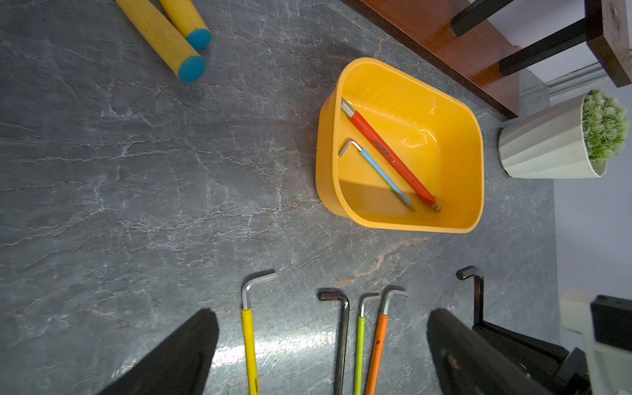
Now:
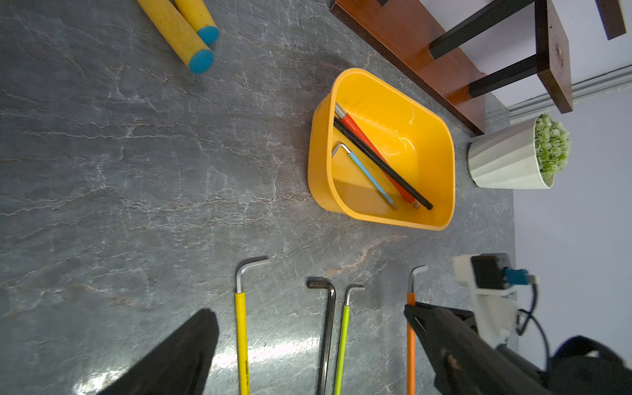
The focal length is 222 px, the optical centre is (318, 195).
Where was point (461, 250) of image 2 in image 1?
[492, 248]
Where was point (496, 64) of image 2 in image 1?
[534, 34]
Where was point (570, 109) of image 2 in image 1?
[628, 80]
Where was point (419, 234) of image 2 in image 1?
[442, 235]
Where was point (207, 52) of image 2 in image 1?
[197, 59]
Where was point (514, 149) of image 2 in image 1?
[556, 134]
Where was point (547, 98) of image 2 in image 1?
[597, 68]
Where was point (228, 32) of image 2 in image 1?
[222, 32]
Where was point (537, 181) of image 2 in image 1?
[585, 169]
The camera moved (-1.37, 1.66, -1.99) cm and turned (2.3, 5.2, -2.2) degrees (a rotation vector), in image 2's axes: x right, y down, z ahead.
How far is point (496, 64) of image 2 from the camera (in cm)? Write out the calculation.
Match in image 1: (534, 34)
Lens distortion: small, but non-square pixels can throw off triangulation
Estimated depth ≈ 53.6 cm
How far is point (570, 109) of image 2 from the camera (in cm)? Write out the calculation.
Match in image 1: (628, 80)
Lens distortion: small, but non-square pixels can throw off triangulation
Estimated depth ≈ 41.1 cm
